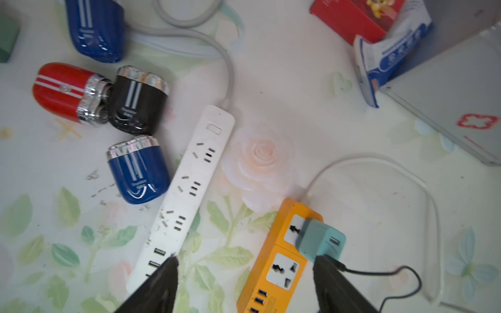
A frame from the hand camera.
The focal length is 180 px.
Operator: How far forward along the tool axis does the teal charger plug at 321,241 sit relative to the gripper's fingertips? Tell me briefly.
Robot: Roughly 7 cm.
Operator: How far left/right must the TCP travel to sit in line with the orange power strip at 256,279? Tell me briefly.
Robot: Probably 1 cm to the right.
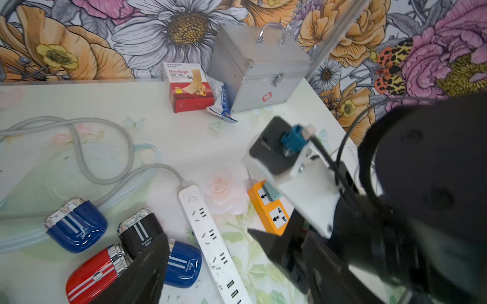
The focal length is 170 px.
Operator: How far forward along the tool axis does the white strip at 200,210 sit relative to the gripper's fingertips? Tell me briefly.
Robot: Roughly 18 cm.
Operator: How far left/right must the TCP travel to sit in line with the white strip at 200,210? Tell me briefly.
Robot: Probably 7 cm to the left.
